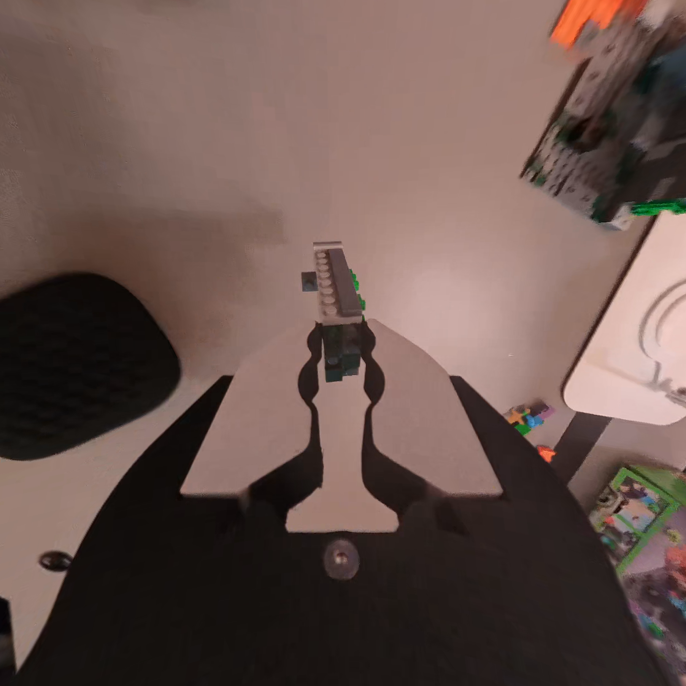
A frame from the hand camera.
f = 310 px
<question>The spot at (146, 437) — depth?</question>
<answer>approximately 29 cm</answer>
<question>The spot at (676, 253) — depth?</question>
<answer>approximately 27 cm</answer>
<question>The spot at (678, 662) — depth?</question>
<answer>approximately 29 cm</answer>
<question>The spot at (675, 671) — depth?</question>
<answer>approximately 30 cm</answer>
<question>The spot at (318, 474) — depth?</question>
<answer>approximately 8 cm</answer>
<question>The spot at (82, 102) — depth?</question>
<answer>approximately 20 cm</answer>
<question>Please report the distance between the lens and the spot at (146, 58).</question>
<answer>approximately 19 cm</answer>
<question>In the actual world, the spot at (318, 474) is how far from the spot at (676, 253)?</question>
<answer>approximately 38 cm</answer>
